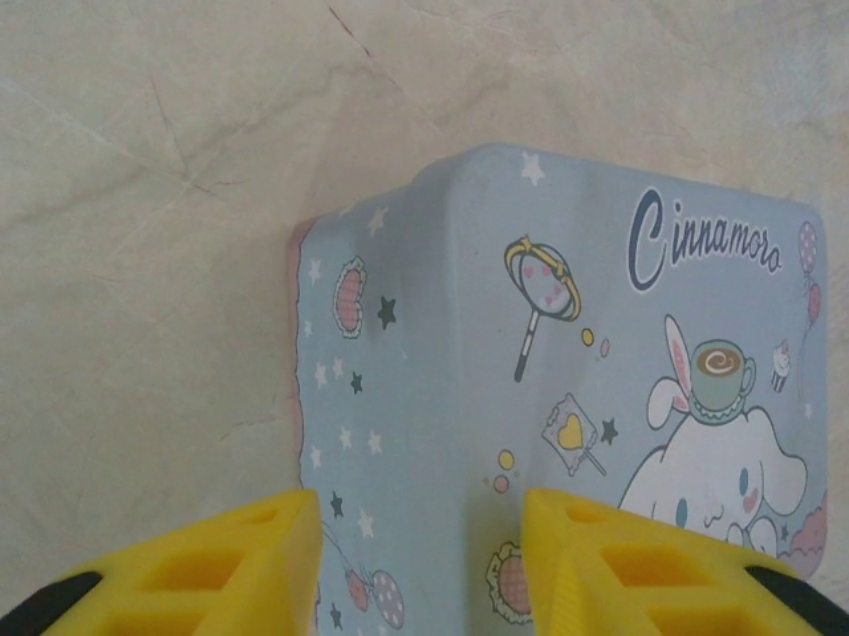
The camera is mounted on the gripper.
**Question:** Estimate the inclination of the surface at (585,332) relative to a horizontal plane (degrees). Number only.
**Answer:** 3

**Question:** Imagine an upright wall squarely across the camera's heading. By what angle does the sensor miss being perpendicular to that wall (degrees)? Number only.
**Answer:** 36

